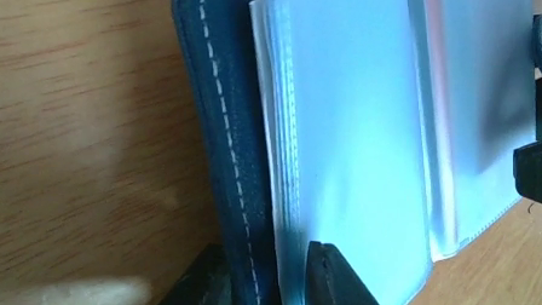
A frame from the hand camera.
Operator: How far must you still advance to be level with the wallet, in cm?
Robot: 0.7 centimetres.
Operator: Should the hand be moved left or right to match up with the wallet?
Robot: Left.
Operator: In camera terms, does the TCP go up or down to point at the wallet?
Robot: Up.
